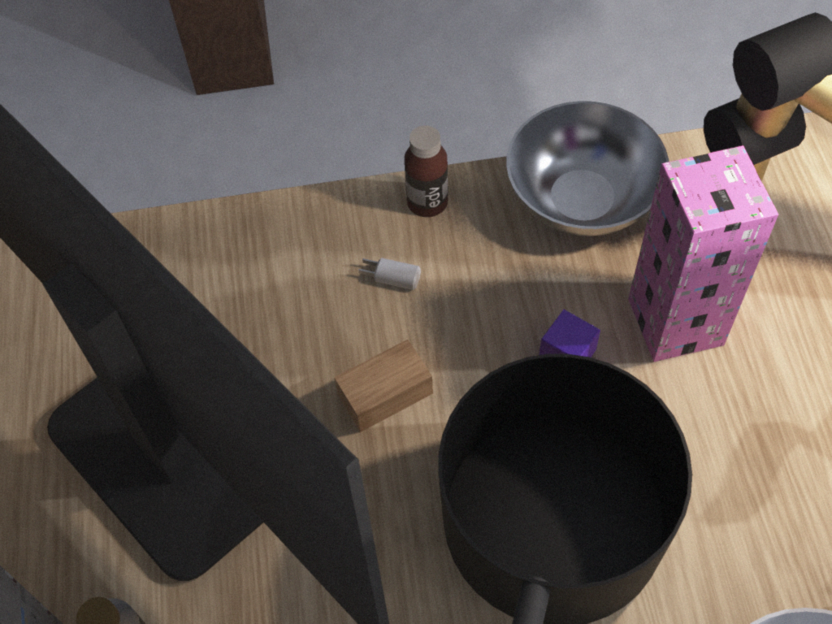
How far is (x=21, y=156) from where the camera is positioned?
689 millimetres

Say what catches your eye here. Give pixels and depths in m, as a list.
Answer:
- box (699,251): 0.907 m
- pot (561,487): 0.996 m

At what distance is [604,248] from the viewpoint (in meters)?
1.131

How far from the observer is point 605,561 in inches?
37.79

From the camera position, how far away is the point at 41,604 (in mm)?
892

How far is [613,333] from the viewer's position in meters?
1.080

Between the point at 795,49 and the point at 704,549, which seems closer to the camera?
the point at 795,49

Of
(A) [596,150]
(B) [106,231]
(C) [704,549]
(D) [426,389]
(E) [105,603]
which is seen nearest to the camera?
(B) [106,231]

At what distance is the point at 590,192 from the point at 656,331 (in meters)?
0.198

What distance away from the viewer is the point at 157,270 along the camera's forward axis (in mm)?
611

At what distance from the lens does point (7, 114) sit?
26.44 inches

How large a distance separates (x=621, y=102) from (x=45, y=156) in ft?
6.124

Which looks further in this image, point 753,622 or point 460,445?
point 460,445

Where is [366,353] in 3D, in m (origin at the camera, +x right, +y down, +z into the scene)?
(-0.048, 0.039, 1.077)

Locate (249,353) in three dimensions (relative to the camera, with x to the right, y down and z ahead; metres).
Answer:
(-0.086, 0.022, 0.582)

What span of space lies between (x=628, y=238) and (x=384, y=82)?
137.9cm

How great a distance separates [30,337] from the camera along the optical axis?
109.8cm

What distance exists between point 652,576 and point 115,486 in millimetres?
476
